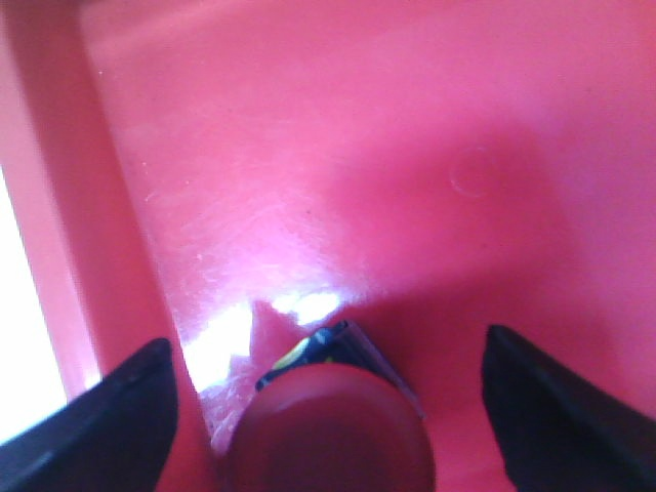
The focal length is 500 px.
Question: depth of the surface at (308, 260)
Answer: 6.7 inches.

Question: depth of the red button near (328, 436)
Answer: 3.4 inches.

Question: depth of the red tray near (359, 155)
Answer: 6.7 inches.

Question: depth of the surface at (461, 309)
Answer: 6.5 inches.

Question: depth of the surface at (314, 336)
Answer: 5.2 inches.

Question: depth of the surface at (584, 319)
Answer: 6.3 inches.

